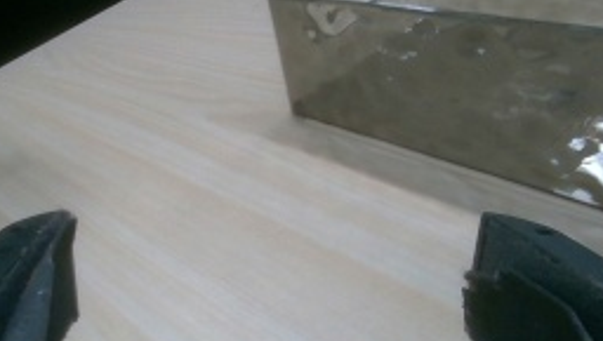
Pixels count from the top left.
**Question:** how far away is the spot at pixel (177,76) from the spot at pixel (279,130)
(a) 7.0 centimetres
(b) 12.3 centimetres
(c) 2.3 centimetres
(d) 4.1 centimetres
**Answer:** b

**Question:** How far does the camera sit from the bin at (535,74)?
(a) 6.0 centimetres
(b) 9.1 centimetres
(c) 13.6 centimetres
(d) 20.5 centimetres
**Answer:** d

**Question:** If you measured from the camera, would the spot at pixel (495,59) or the spot at pixel (177,76) be closer?
(a) the spot at pixel (177,76)
(b) the spot at pixel (495,59)
**Answer:** b

**Question:** Please determine whether the spot at pixel (345,217) is closer to the camera than the spot at pixel (460,309).
(a) Yes
(b) No
**Answer:** b

**Question:** How far away from the viewer does the spot at pixel (540,97) sit?
(a) 77.9 centimetres
(b) 40.3 centimetres
(c) 20.9 centimetres
**Answer:** c

**Question:** Of the spot at pixel (279,130) and the spot at pixel (326,302), which has the smaller depth?
(a) the spot at pixel (279,130)
(b) the spot at pixel (326,302)
**Answer:** b

**Question:** Determine the distance from the spot at pixel (326,302) to the bin at (535,74).
(a) 11.6 centimetres
(b) 6.1 centimetres
**Answer:** a

